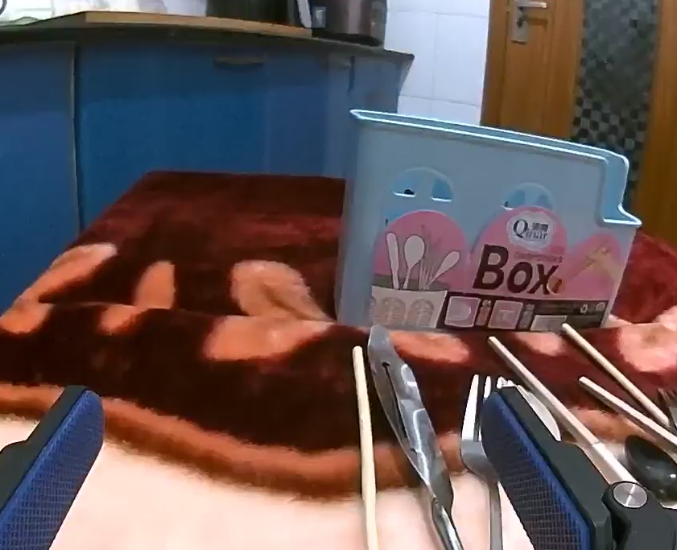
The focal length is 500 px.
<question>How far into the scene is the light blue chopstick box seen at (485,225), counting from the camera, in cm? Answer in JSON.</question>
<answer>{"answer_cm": 25.7}</answer>
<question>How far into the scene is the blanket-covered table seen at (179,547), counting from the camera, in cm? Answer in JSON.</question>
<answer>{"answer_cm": 13.4}</answer>
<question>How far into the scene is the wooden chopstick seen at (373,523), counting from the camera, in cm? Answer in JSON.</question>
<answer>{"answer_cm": 15.2}</answer>
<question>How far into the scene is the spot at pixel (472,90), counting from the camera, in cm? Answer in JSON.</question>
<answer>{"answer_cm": 151.0}</answer>
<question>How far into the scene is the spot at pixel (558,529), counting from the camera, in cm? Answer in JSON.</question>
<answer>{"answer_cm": 7.3}</answer>
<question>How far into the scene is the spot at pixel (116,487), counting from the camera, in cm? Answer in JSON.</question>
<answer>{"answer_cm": 15.2}</answer>
